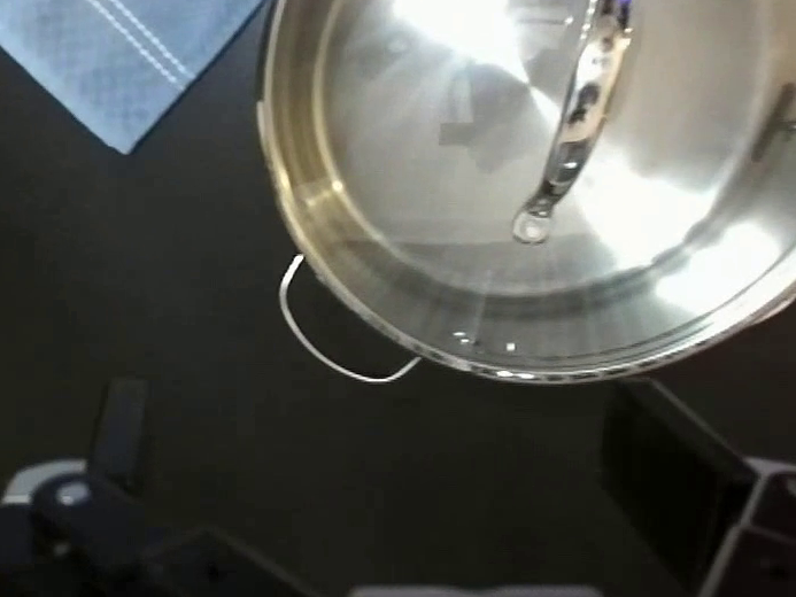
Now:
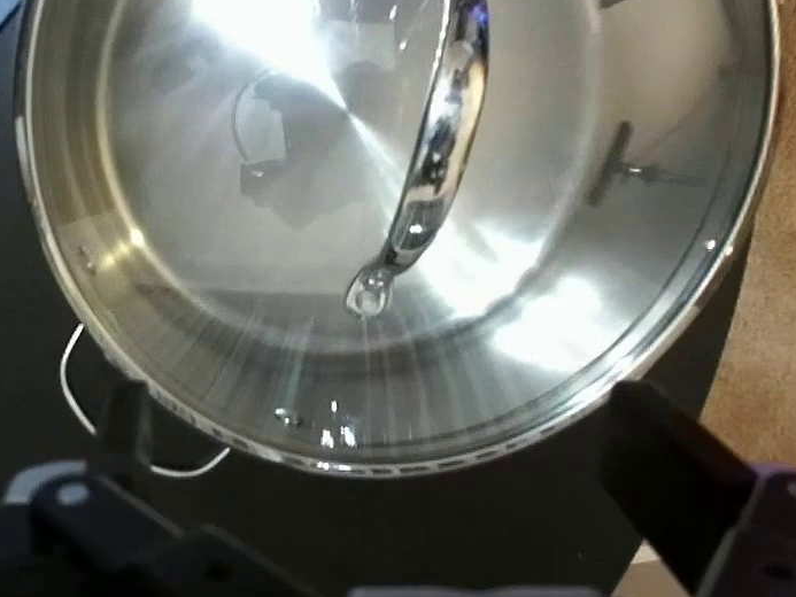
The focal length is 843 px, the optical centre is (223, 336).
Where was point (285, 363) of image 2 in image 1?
[468, 304]
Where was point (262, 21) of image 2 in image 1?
[455, 12]
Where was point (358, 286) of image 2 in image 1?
[524, 216]
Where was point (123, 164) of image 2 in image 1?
[334, 139]
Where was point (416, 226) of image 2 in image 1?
[570, 163]
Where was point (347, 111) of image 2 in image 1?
[528, 85]
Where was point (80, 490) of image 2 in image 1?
on the gripper
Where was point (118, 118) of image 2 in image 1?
[331, 99]
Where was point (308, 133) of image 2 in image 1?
[492, 107]
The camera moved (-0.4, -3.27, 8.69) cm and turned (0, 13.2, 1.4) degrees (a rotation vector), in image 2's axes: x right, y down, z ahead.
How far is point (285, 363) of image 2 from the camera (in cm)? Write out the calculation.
Match in image 1: (468, 304)
Lens distortion: small
Corrected for the turn = (468, 304) rotated by (0, -13.2, -1.4) degrees = (266, 302)
Disparity in y = 302 - 363 = -61 px
Pixels from centre = 302 - 336 = -34 px
Depth = (focal length · move down - pixels from centre · move ahead) / disparity = (843 · (-3.27) - (-34) · 8.69) / (-61) = (-2756.61 - (-295.46)) / (-61) = -2461.15 / (-61) = 40.3 cm
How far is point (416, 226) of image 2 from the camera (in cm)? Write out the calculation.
Match in image 1: (570, 163)
Lens distortion: small
Corrected for the turn = (570, 163) rotated by (0, -13.2, -1.4) degrees = (355, 168)
Disparity in x = 355 - 416 = -61 px
Pixels from centre = 355 - 223 = 132 px
Depth = (focal length · move right - pixels from centre · move ahead) / disparity = (843 · (-0.4) - 132 · 8.69) / (-61) = (-337.2 - 1147.08) / (-61) = -1484.28 / (-61) = 24.3 cm
